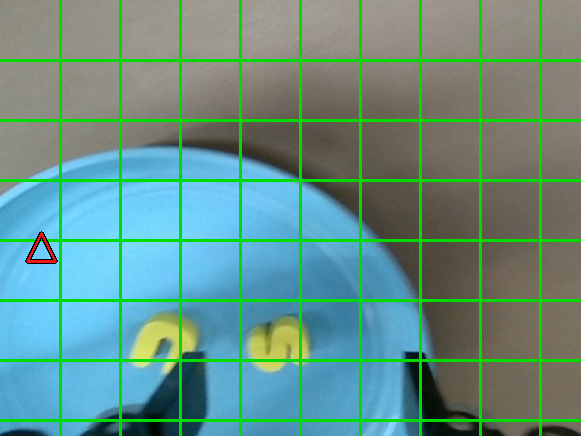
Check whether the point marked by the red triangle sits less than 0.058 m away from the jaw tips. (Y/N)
N

